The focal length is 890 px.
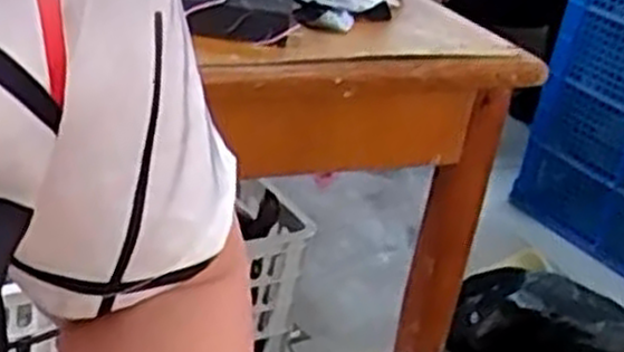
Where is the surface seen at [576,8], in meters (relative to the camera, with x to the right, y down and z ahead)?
(0.525, -0.335, 1.834)

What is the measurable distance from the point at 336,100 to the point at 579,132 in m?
1.108

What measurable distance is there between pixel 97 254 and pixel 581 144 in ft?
5.242

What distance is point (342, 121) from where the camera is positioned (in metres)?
0.841

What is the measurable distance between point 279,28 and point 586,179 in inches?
44.35

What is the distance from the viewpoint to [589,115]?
1786 millimetres

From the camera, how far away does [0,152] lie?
0.221 m

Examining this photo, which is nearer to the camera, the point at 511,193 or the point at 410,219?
the point at 410,219

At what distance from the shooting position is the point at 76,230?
30.1 cm

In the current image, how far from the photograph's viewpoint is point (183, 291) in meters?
0.348

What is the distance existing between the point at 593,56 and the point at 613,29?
0.199 ft

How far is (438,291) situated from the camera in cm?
97.5

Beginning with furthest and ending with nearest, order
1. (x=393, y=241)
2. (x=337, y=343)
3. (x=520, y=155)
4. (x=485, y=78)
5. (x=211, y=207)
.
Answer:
(x=520, y=155) → (x=393, y=241) → (x=337, y=343) → (x=485, y=78) → (x=211, y=207)

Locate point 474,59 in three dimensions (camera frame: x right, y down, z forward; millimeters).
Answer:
(154, -111, 866)

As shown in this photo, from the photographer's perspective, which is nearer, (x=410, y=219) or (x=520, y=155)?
(x=410, y=219)

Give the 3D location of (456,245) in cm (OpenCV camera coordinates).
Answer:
(14.9, 7.2, 94.6)

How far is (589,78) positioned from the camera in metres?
1.754

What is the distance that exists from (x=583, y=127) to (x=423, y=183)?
340mm

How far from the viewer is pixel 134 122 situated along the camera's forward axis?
0.967ft

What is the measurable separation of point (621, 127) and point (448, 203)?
2.946 ft

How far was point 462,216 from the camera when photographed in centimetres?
93.7

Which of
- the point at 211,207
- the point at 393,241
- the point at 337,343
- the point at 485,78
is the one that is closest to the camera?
the point at 211,207
